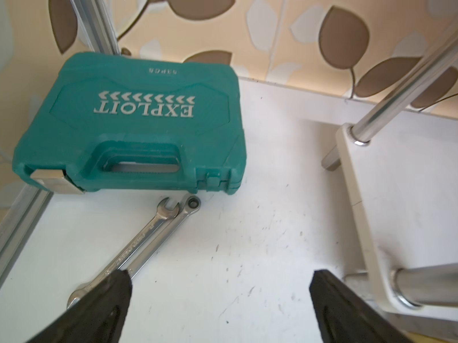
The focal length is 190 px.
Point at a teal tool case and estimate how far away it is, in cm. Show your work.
Location: (132, 125)
Edges: (32, 122), (242, 124)
Apparent span = √((242 − 32)² + (124 − 122)²) = 210 px
Physical span ≈ 23.4 cm
Distance = focal length × physical span / apparent span = 190 × 23.4 / 210 = 21.2 cm
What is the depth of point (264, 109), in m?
0.344
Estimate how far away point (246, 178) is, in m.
0.271
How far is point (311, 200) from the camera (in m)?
0.267
